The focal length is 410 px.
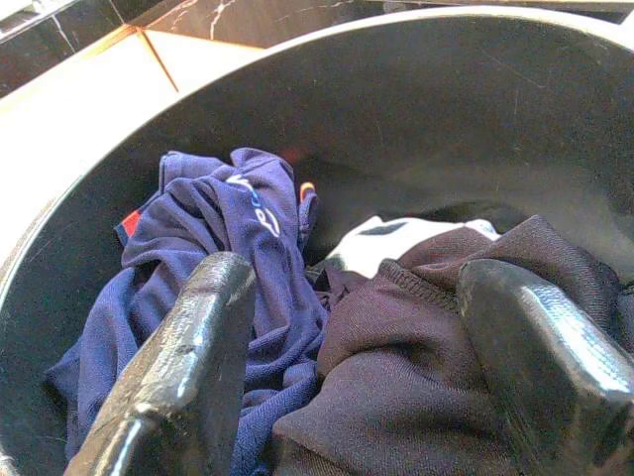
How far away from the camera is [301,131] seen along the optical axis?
28.0 centimetres

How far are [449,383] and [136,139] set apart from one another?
25.0cm

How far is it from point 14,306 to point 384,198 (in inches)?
8.78

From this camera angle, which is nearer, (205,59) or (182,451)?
(182,451)

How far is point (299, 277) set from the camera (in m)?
0.210

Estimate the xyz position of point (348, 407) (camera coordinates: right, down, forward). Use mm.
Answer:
(6, 43, 102)

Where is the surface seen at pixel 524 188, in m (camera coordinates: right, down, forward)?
(0.114, -0.028, 0.228)

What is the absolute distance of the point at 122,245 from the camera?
245mm

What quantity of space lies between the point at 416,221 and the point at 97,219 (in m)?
0.201

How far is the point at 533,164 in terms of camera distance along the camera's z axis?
217 mm

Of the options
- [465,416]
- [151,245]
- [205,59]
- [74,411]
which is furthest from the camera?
[205,59]

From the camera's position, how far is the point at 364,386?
10.6 centimetres

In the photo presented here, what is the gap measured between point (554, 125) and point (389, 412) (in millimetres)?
168

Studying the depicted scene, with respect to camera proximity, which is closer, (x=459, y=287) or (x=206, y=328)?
(x=206, y=328)

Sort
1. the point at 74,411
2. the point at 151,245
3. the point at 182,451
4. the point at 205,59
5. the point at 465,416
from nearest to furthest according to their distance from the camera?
the point at 182,451 → the point at 465,416 → the point at 74,411 → the point at 151,245 → the point at 205,59

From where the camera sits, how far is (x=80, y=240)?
0.226 meters

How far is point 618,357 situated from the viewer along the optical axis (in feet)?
0.202

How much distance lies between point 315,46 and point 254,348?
170 mm

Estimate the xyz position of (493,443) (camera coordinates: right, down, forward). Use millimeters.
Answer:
(37, 44, 87)

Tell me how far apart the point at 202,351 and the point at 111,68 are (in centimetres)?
89.6

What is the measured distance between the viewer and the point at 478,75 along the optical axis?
0.207 m

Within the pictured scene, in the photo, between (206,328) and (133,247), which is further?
(133,247)

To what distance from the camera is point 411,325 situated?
11.5 cm
